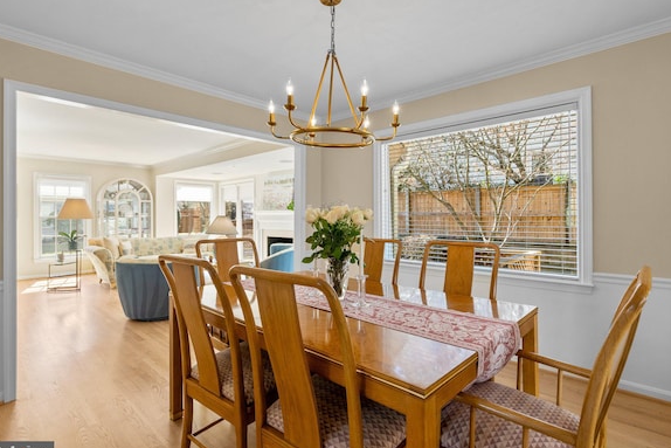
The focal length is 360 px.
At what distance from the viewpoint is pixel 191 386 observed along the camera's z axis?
5.98 ft

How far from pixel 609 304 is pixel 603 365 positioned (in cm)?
200

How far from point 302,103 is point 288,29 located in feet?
5.05

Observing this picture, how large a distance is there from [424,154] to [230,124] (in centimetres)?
194

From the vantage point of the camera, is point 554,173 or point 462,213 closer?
point 554,173

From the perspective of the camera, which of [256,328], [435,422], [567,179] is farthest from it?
[567,179]

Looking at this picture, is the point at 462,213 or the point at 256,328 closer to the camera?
the point at 256,328

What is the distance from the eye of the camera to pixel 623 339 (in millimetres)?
932

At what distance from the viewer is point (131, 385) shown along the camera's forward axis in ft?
8.68

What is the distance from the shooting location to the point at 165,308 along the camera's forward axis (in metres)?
4.22

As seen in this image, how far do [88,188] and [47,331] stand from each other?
4791mm

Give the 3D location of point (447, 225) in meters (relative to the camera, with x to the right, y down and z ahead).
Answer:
(1.06, 0.01, 3.37)

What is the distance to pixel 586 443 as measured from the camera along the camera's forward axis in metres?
0.98

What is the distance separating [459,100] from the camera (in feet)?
10.4

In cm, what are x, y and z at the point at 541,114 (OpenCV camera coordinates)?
(161, -86, 274)

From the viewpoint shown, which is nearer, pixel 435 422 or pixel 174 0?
pixel 435 422

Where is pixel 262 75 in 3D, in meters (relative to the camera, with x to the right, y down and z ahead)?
(-0.62, -1.27, 3.08)

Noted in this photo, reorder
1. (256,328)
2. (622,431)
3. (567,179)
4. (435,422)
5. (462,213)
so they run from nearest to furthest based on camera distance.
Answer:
(435,422), (256,328), (622,431), (567,179), (462,213)

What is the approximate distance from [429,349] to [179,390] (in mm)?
1709

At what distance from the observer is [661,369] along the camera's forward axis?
7.50 ft

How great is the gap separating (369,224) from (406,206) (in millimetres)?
448

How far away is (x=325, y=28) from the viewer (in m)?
2.29

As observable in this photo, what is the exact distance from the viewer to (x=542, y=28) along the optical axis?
2.27 meters
